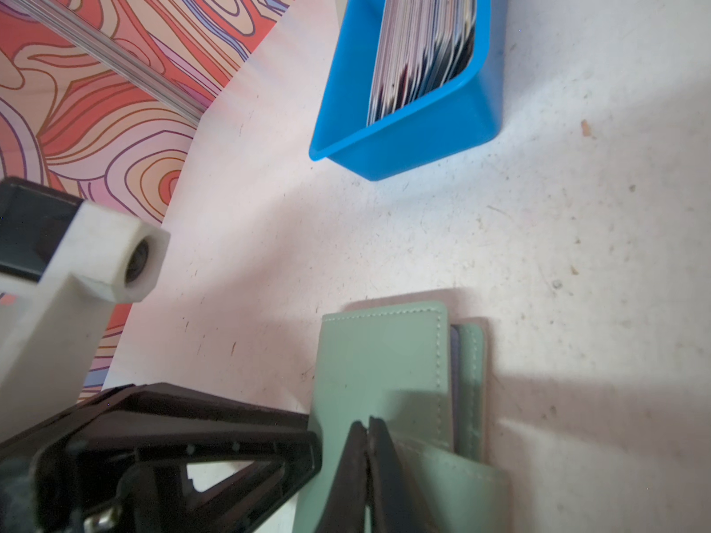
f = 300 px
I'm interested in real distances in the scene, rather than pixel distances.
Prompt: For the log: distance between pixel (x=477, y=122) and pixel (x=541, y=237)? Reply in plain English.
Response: Straight line: 2.0 inches.

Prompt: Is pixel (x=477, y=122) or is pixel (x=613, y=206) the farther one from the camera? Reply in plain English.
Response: I'd go with pixel (x=477, y=122).

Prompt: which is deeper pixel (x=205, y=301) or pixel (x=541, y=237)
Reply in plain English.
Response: Looks like pixel (x=205, y=301).

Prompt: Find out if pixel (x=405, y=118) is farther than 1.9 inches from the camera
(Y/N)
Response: Y

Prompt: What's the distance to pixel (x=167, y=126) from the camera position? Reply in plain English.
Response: About 27.4 inches.

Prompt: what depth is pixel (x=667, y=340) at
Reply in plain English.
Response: The camera is 2.9 inches from pixel (x=667, y=340).

